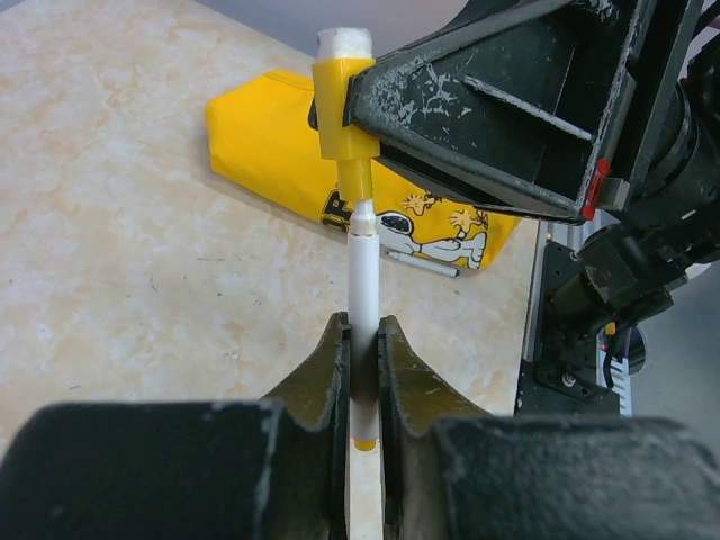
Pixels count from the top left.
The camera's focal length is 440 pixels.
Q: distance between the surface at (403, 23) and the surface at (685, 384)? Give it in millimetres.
Approximately 581mm.
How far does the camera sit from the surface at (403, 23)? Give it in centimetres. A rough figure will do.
Roughly 61cm.
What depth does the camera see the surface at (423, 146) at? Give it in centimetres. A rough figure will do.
Looks like 11cm.
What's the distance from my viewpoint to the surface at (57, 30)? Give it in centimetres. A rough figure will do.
52cm from the camera.
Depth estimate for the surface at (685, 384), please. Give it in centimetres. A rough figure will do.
It's 50cm away.
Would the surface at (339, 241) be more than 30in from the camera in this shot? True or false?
false
